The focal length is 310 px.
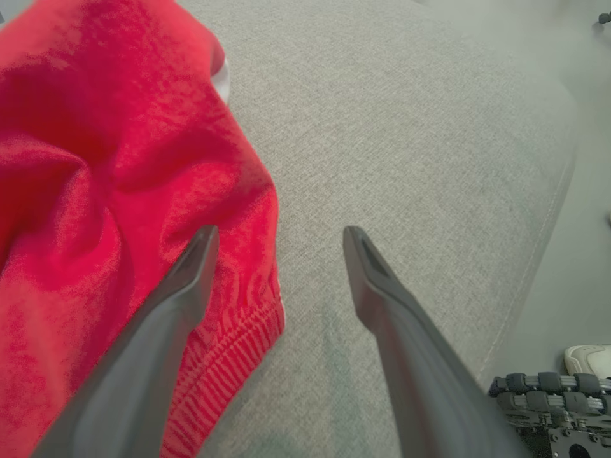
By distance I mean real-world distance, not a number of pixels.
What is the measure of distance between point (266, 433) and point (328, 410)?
0.03m

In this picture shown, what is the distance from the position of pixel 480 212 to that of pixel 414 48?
204 mm

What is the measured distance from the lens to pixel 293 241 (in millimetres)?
162

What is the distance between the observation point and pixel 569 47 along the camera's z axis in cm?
156.8

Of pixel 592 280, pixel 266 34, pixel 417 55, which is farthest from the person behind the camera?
pixel 592 280

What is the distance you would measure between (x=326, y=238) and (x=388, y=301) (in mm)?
89

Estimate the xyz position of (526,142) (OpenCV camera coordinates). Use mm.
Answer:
(193, -77, 287)

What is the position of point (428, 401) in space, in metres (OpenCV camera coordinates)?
(0.024, 0.034, 0.065)

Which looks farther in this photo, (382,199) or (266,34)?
(266,34)

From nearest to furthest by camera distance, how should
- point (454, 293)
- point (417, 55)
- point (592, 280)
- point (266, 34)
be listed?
point (454, 293)
point (266, 34)
point (417, 55)
point (592, 280)

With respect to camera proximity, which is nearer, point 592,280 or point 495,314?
point 495,314

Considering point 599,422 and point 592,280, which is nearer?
point 599,422

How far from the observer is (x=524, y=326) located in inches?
21.81

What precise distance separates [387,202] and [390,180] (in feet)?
0.06

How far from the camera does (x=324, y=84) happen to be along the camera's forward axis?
24.6cm

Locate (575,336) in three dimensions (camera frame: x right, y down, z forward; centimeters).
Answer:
(45.7, 18.4, 56.7)

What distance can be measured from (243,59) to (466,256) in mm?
218

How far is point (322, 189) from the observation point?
18.6 cm

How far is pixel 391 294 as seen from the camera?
8.4 cm

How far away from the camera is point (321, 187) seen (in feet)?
0.61

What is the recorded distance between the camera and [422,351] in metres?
0.07

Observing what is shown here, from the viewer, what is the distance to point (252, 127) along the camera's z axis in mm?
198

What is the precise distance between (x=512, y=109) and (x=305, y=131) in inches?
8.86
